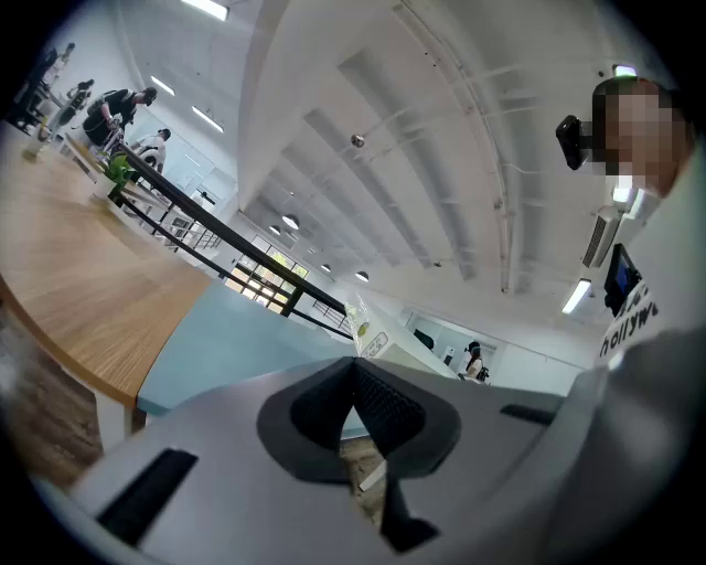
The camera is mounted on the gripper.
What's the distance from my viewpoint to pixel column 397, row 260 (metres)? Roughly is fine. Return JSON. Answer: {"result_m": 5.4}
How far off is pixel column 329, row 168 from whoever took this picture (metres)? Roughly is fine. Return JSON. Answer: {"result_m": 3.3}
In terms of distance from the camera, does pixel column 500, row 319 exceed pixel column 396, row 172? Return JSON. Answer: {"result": true}
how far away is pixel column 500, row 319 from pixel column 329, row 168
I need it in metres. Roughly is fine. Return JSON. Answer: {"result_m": 5.8}
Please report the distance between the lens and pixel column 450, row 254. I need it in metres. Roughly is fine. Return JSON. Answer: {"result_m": 3.8}
